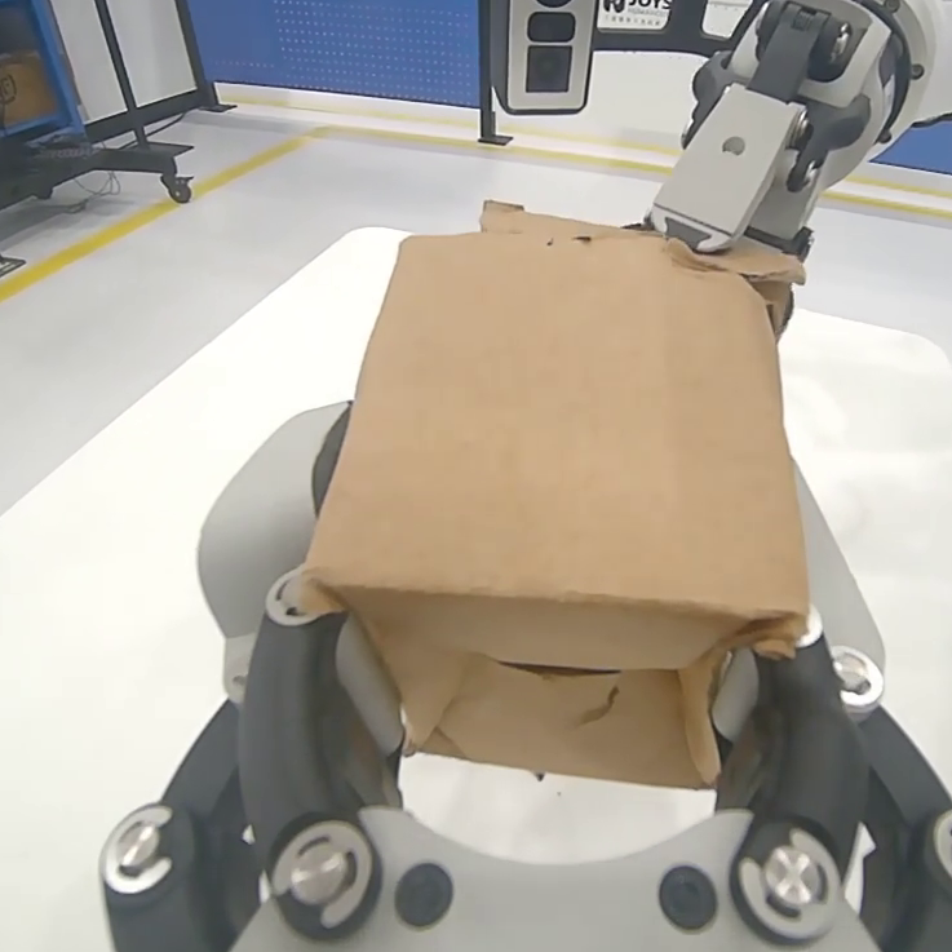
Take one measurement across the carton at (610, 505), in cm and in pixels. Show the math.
Physical size ≈ 7.4 cm
Endpoints: (338, 455), (805, 542)
Size in the image = √((805 - 338)² + (542 - 455)²) = 475 px
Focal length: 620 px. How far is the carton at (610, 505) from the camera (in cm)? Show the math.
Distance from the camera = focal length × physical size / size in the image = 620 × 7.4 / 475 = 9.7 cm
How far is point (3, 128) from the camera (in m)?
2.109
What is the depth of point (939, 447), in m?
0.454
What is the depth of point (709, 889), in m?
0.060
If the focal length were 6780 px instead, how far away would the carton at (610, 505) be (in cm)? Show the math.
Distance from the camera = focal length × physical size / size in the image = 6780 × 7.4 / 475 = 105.6 cm
